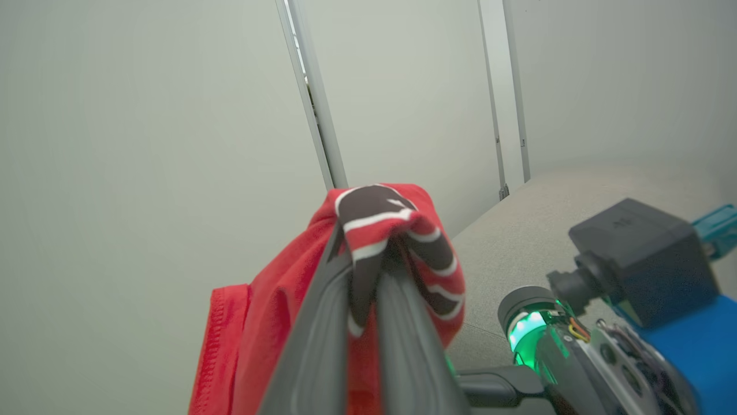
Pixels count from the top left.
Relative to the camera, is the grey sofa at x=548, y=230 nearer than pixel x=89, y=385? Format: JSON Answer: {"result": false}
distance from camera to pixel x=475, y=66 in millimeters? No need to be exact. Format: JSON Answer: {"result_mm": 1277}
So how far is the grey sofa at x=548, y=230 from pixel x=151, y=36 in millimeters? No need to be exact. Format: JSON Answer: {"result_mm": 930}
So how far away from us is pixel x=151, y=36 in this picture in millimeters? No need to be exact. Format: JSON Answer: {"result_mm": 499}
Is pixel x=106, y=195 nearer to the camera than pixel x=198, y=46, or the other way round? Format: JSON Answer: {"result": "pixel x=106, y=195"}
